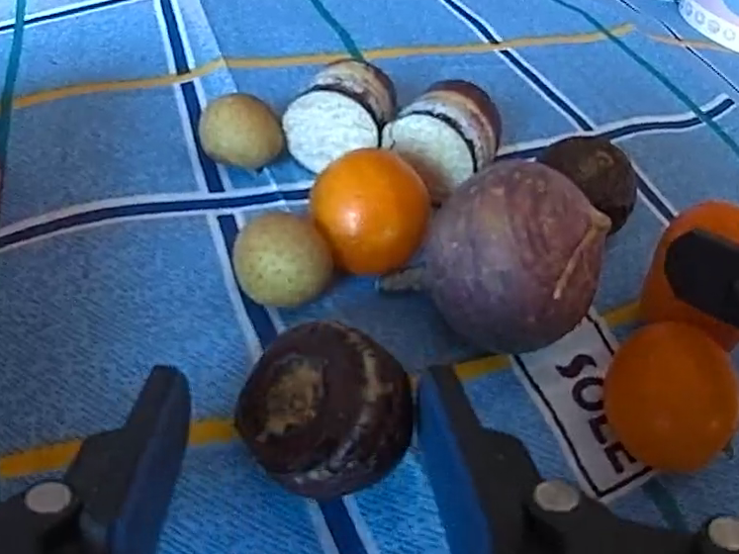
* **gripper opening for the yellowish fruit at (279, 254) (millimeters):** 25
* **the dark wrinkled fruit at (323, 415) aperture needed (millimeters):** 35
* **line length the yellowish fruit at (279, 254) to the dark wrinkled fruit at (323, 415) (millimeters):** 54
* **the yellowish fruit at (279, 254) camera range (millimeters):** 153
